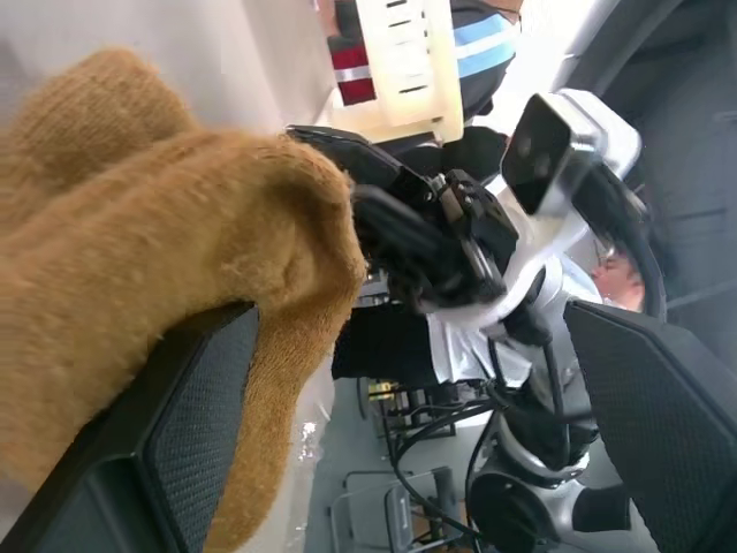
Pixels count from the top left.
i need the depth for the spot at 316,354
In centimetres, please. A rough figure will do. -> 12 cm
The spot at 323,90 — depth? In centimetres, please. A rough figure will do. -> 43 cm
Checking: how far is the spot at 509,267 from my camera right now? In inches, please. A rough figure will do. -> 8 in
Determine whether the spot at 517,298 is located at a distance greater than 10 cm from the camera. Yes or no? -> Yes
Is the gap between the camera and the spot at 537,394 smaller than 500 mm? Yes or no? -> Yes
